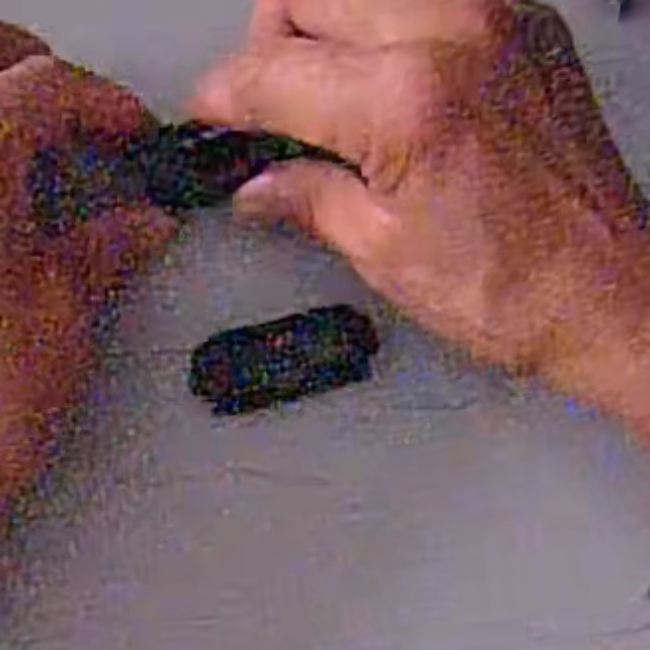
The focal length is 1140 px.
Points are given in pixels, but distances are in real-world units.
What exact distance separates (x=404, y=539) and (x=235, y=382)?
0.066 metres

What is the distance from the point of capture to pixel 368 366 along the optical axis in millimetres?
318

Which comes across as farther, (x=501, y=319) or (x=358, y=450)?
(x=358, y=450)

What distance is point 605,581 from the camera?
32.3cm

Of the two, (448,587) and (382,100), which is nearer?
(382,100)

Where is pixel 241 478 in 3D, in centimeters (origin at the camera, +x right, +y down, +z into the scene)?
(-2.3, 4.2, 31.0)

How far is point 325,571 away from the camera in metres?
0.315

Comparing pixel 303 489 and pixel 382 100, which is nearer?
pixel 382 100

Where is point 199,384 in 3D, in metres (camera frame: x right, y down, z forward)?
(-0.034, 0.016, 0.306)

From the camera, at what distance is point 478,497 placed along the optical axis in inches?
12.71

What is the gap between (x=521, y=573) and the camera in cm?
32.4

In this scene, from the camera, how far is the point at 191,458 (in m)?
0.306

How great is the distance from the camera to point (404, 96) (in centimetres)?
25.1

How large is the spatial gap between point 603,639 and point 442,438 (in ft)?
0.242

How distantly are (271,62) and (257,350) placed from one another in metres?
0.080

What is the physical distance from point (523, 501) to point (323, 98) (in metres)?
0.131

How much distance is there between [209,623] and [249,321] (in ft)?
0.273

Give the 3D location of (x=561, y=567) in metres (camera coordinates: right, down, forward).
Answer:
(0.067, 0.069, 0.323)

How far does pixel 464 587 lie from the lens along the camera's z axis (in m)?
0.323

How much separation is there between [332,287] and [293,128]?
0.193ft

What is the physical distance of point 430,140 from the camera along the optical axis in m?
0.254
